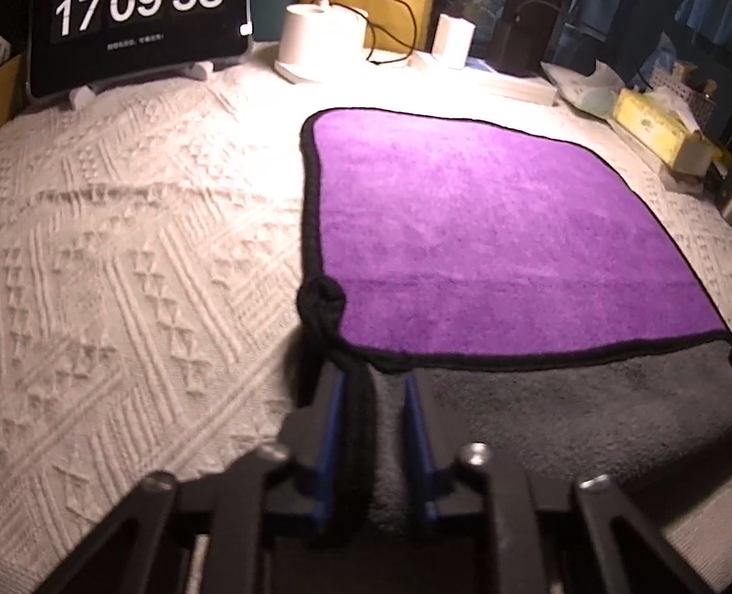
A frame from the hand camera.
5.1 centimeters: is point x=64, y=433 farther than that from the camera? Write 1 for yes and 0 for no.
1
